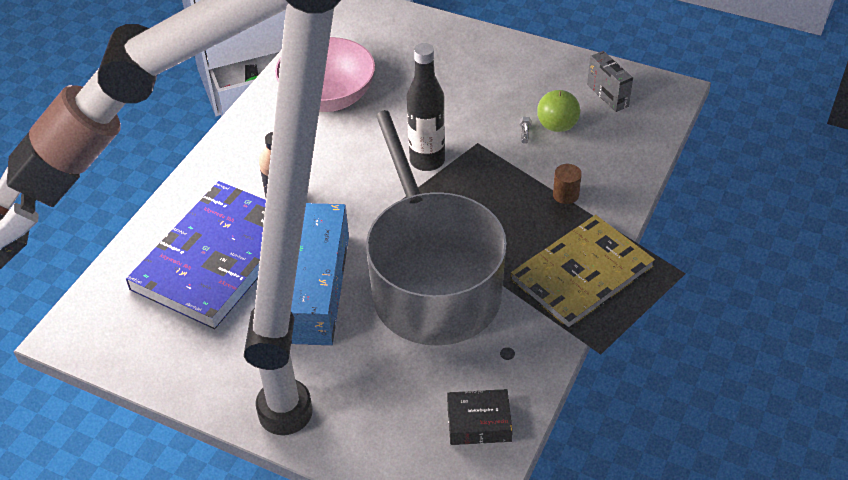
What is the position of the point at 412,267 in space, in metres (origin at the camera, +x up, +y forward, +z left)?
(-0.042, 1.684, 0.018)

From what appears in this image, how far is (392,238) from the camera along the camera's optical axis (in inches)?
65.48

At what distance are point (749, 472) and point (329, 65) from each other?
45.74 inches

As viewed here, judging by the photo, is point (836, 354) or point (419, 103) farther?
point (836, 354)

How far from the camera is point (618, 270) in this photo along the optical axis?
5.423 feet

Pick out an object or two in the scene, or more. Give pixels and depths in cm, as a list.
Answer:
- box (609, 81): 189.4 cm
- bottle (425, 113): 173.5 cm

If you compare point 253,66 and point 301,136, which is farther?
point 253,66

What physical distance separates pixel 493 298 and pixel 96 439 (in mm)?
1125

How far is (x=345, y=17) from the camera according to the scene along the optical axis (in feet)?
6.946

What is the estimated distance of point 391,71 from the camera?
2.005 meters

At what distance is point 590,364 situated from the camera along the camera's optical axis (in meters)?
2.404

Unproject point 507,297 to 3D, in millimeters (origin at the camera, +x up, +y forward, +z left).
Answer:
(-86, 1646, -125)

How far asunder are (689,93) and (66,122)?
1.166 m

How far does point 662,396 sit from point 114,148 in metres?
1.549

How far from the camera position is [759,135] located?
287.8 cm

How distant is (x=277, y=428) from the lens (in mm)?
1478

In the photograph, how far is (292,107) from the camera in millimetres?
1073
